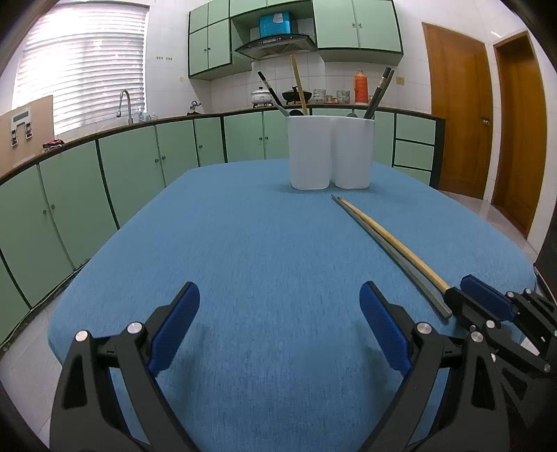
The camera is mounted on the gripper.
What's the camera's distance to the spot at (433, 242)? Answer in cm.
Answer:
19.1 centimetres.
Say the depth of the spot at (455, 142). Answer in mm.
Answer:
1632 millimetres.
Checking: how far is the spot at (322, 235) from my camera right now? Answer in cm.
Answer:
22.0 centimetres.
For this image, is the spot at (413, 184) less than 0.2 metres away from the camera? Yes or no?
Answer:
No.
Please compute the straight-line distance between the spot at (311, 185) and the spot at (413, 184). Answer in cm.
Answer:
23.0 centimetres.
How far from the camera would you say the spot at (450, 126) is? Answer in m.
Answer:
1.572 metres.
